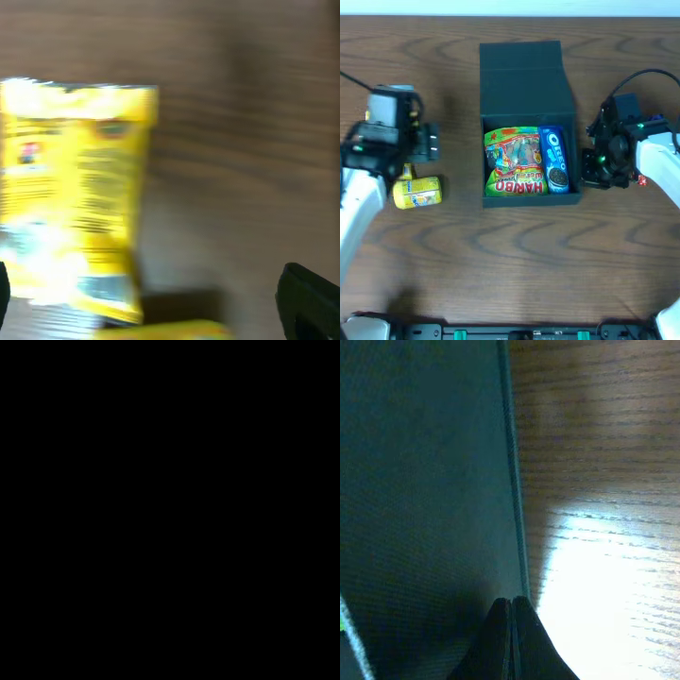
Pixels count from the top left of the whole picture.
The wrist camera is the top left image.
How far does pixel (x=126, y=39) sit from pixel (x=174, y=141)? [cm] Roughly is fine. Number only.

10

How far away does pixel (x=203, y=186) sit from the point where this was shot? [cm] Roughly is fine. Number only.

24

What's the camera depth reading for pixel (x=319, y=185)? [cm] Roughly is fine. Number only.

24

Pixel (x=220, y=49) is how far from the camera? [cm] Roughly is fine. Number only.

25

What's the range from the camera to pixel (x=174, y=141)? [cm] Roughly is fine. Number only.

24

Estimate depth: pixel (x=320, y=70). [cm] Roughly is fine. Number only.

25

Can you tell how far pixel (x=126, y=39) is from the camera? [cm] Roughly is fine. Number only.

25

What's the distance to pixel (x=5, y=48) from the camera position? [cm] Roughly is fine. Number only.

25

